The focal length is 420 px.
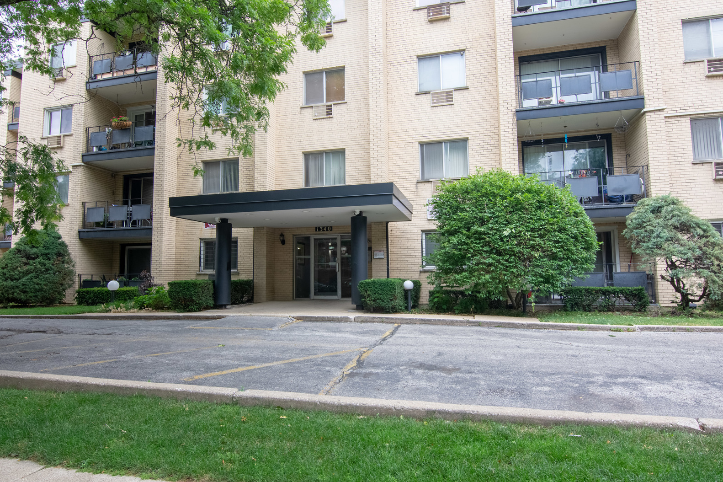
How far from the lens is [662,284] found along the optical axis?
12.6m

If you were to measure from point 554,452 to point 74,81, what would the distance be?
23024 millimetres

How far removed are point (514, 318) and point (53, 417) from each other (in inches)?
371

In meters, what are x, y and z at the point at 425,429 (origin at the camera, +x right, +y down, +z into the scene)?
(0.56, 1.64, 3.66)

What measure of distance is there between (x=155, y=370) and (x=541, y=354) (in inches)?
234

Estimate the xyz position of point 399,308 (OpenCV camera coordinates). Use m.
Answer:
(1.08, 1.92, 11.94)

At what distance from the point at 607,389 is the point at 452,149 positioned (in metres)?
11.4

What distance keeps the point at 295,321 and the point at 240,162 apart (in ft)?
27.2

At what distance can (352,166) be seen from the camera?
1565 cm

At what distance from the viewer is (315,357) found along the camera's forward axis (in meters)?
6.67

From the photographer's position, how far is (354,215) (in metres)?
12.8

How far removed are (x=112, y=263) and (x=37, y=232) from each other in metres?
11.5

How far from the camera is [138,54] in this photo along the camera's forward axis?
18201 millimetres

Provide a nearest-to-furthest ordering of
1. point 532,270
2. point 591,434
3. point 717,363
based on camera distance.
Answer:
point 591,434 < point 717,363 < point 532,270

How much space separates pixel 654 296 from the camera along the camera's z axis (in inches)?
501

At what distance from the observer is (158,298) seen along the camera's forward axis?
13642 mm

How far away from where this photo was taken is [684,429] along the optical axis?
141 inches

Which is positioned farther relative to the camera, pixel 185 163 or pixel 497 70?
pixel 185 163

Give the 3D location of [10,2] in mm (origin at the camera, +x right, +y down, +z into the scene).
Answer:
(-5804, -3944, 6917)

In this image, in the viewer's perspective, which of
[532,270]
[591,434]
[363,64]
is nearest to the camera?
[591,434]

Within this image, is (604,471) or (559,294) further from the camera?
(559,294)

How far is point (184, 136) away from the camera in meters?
17.4

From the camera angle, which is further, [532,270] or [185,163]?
[185,163]
